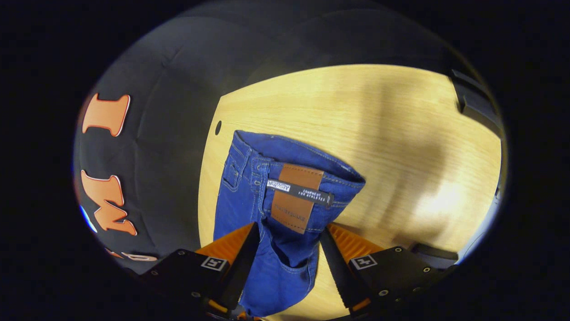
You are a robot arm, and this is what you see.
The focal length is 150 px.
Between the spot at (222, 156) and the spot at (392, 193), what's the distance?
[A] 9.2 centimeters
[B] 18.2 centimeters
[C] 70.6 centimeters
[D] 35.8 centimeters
D
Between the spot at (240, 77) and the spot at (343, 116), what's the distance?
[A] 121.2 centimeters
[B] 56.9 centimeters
B
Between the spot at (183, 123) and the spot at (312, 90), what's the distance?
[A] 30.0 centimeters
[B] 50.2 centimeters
B
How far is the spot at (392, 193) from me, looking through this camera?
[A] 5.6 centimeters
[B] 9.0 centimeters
B
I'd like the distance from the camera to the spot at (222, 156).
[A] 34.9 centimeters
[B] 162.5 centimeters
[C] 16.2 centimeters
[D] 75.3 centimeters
A
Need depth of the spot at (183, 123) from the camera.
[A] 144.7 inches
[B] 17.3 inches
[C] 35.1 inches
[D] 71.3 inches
B
